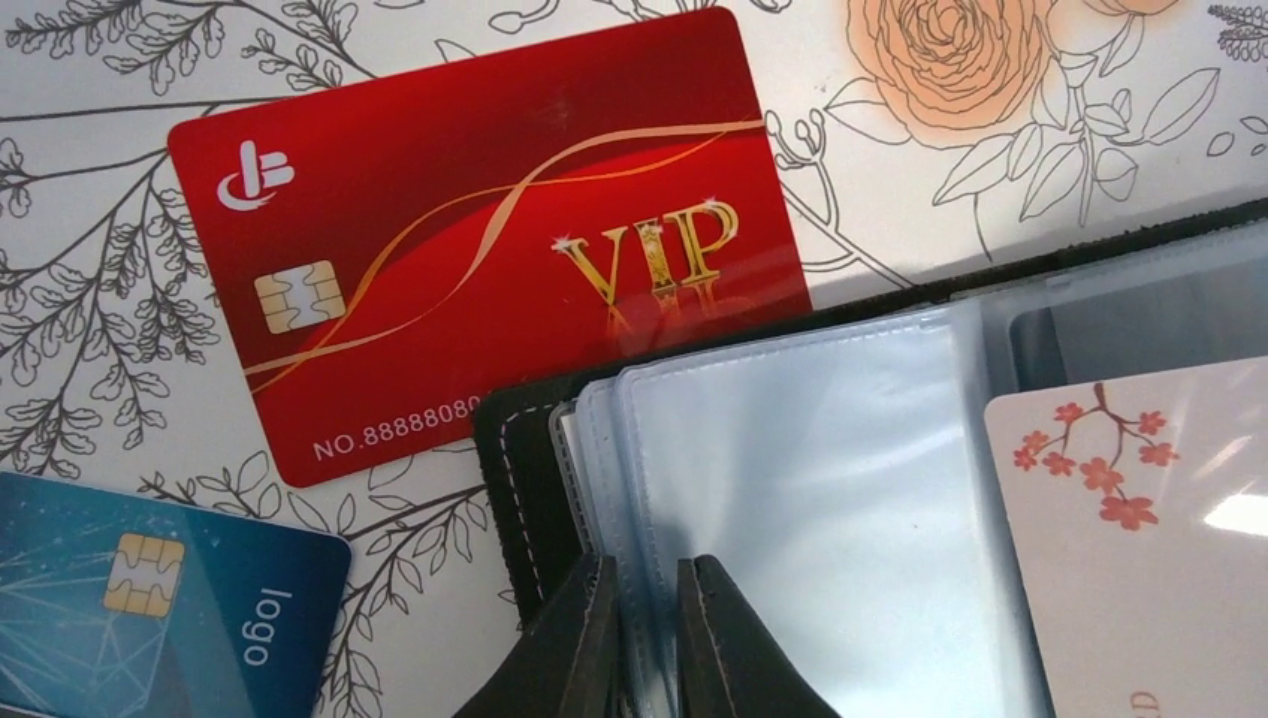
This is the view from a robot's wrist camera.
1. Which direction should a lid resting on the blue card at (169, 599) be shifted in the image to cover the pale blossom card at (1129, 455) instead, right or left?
right
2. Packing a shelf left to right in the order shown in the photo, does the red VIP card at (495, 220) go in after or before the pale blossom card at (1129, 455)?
before
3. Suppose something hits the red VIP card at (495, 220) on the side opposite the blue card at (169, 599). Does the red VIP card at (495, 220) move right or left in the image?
left
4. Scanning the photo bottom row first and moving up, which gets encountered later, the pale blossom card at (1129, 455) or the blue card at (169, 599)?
the pale blossom card
